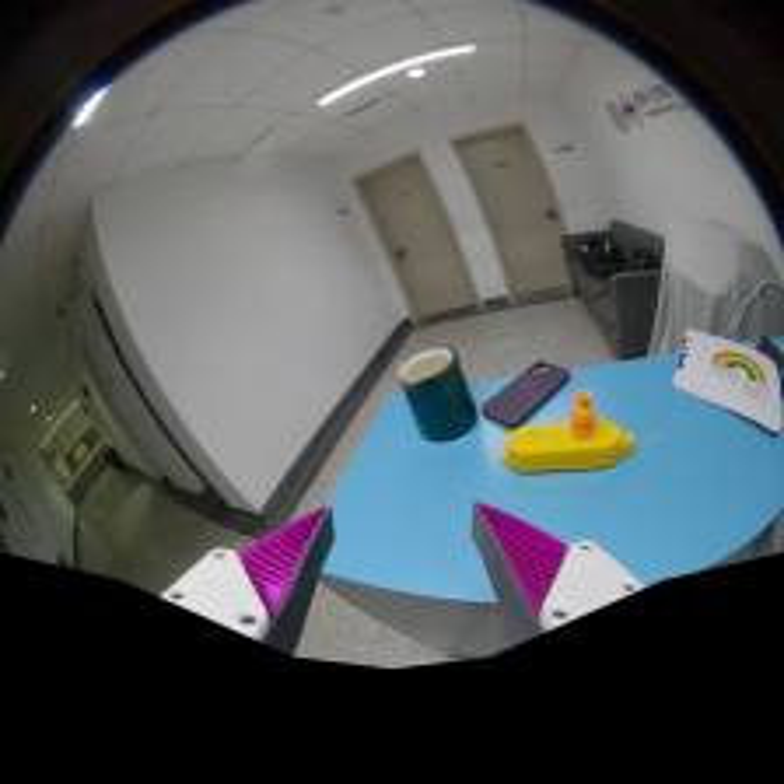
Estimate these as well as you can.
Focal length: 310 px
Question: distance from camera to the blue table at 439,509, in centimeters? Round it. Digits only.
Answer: 37

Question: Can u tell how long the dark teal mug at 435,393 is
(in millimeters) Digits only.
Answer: 143

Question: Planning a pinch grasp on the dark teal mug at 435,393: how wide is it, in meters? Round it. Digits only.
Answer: 0.09

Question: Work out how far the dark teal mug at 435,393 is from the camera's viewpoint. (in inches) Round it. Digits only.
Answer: 17

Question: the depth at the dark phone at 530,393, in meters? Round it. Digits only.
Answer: 0.46

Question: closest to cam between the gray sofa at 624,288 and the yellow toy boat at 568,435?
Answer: yellow toy boat

